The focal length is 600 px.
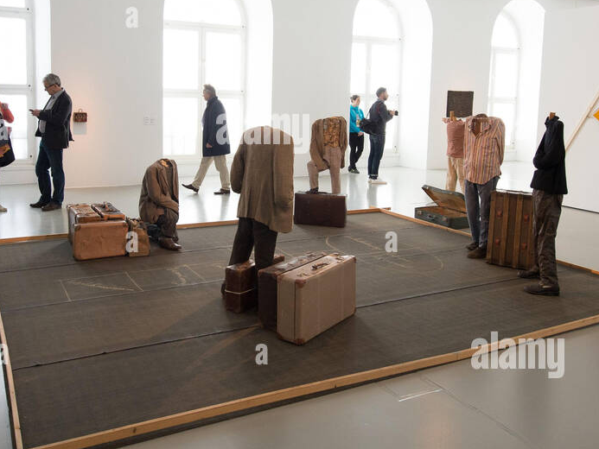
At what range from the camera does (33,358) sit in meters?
3.52

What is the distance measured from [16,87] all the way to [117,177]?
231 centimetres

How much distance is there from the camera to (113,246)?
224 inches

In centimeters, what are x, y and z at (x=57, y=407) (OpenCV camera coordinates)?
(-121, 91, 301)

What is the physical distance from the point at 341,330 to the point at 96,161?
7.02 meters

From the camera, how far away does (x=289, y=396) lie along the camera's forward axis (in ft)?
10.6

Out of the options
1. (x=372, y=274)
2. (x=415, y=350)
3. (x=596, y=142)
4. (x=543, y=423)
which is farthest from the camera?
(x=596, y=142)

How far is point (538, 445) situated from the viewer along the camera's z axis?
299cm

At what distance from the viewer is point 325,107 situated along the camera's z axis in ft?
39.5

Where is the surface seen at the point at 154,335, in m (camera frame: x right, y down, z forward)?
(-0.95, 0.71, 3.92)

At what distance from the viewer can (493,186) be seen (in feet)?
19.7

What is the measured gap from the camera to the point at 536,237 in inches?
207

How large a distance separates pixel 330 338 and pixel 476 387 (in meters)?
0.95

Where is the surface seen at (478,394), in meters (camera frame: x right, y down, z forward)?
(0.96, 0.91, 3.44)

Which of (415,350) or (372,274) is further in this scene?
(372,274)

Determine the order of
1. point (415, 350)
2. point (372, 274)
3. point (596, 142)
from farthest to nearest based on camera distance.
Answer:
point (596, 142), point (372, 274), point (415, 350)

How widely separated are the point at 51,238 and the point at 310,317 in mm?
3581

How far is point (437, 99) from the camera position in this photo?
13.6 m

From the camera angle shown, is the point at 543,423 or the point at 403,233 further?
the point at 403,233

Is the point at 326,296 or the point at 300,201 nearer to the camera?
the point at 326,296

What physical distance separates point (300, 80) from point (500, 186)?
421cm

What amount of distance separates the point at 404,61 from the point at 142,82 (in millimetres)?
6642

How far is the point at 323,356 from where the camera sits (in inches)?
147
